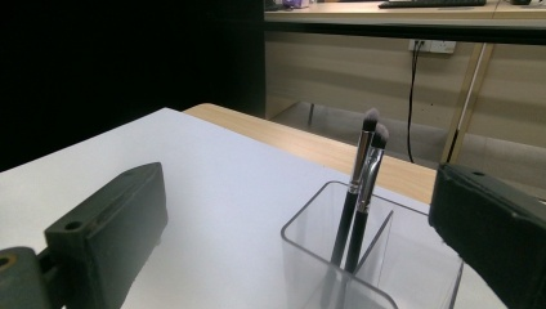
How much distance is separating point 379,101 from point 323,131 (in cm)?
51.9

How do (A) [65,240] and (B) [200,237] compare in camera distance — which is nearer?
(A) [65,240]

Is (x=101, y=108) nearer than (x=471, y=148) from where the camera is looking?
Yes

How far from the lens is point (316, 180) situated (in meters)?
0.352

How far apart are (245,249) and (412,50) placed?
1.256 metres

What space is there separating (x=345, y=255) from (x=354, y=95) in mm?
1402

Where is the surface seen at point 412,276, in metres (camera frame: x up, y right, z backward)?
(-0.079, 0.090, -0.179)

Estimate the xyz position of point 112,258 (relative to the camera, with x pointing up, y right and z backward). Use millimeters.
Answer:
(-24, -37, -64)

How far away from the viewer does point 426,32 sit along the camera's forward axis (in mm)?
839

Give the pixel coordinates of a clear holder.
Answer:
[386, 271]

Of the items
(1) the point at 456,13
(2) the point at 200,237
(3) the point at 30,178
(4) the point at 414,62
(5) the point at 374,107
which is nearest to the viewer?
(2) the point at 200,237

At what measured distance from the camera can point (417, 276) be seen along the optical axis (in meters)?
0.176

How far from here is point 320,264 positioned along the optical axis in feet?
0.459

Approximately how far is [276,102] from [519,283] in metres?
2.044

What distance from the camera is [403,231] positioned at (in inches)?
6.64

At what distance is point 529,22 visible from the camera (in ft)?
2.474

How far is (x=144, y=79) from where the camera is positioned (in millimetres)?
1162

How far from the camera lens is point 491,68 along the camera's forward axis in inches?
42.79
